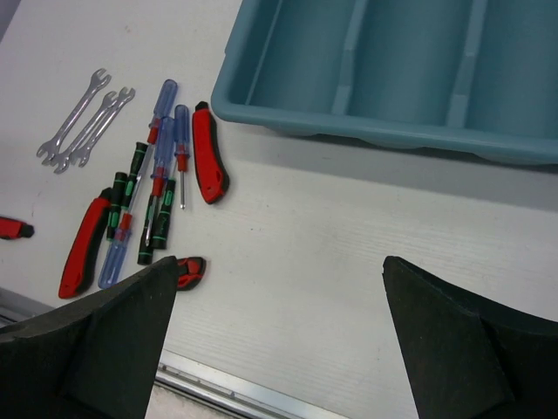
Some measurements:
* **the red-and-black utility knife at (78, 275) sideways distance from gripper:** 26.6 cm to the left.
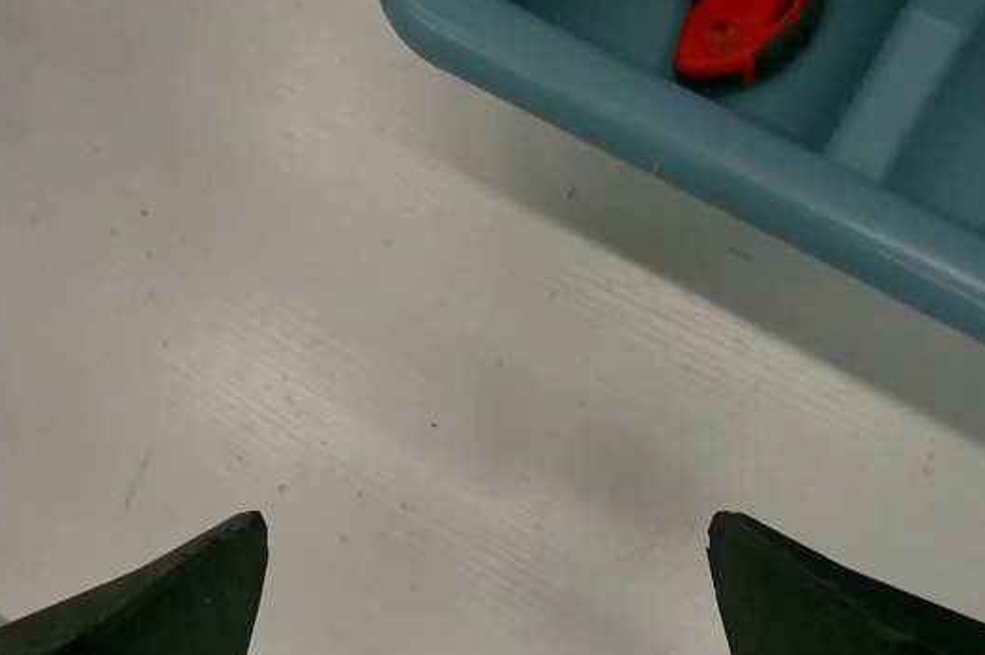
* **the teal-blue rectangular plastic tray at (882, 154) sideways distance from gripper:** 10.8 cm to the right.
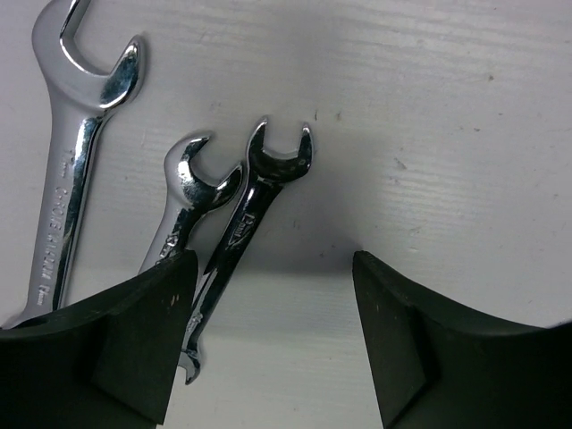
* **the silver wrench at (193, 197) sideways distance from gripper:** 3.1 cm to the left.
